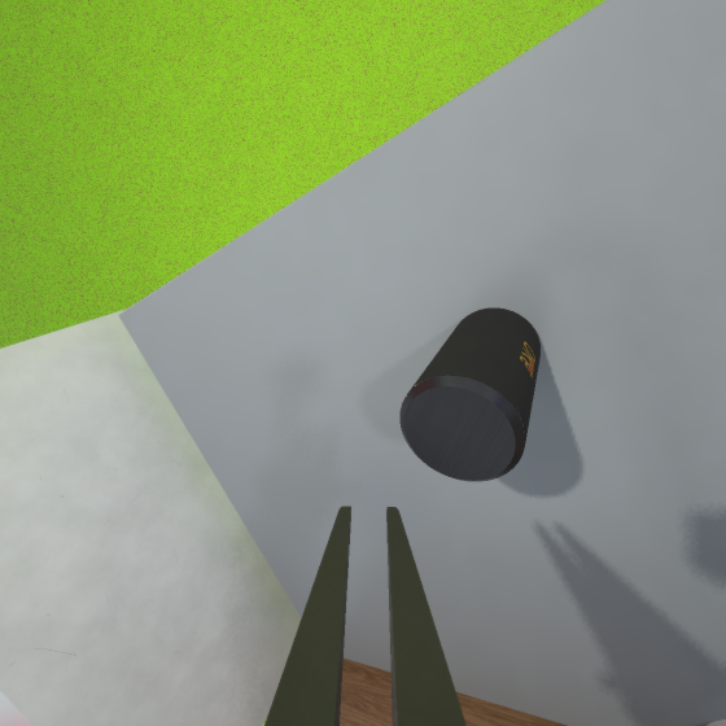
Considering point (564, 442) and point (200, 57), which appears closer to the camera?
point (564, 442)

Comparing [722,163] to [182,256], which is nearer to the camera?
[722,163]

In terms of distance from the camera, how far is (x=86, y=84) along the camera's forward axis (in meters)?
1.56

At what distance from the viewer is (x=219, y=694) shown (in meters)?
0.56

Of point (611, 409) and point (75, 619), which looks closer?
point (611, 409)

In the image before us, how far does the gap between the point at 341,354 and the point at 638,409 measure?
241mm

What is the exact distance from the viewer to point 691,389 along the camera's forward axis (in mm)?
244

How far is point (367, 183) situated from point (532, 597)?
0.42 m

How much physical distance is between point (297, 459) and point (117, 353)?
0.32 metres

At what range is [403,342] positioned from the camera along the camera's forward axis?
0.33 metres

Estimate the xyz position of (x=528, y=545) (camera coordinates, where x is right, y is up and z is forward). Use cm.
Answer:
(15.8, -17.5, 35.8)

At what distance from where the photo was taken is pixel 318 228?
0.32m

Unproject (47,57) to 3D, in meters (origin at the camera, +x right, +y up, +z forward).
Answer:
(-1.353, 1.308, 1.599)

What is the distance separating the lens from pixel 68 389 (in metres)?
0.49

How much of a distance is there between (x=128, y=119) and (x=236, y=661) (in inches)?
75.41

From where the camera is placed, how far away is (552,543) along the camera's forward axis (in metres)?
0.34

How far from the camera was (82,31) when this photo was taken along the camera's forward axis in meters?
1.46

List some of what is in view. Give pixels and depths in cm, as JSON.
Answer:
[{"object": "can", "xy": [475, 398], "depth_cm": 18.1}]
